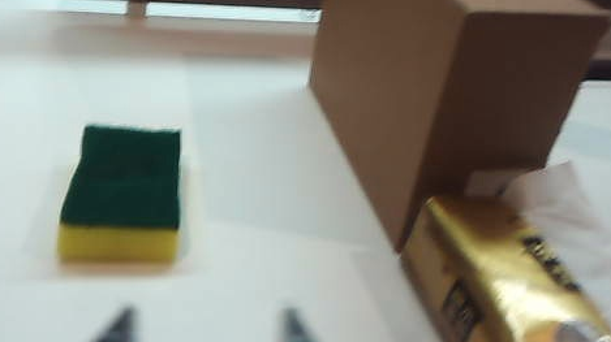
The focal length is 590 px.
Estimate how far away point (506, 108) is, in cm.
35.4
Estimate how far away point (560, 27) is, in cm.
33.3
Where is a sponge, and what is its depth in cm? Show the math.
Location: (123, 191)
Edges: (67, 193), (179, 197)
Span in the image = sqrt((179 - 67)**2 + (197 - 193)**2) = 112 px
Physical span ~ 6.8 cm
Depth = focal length * physical span / span in the image = 590 * 6.8 / 112 = 35.8 cm
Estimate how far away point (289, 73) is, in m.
0.62
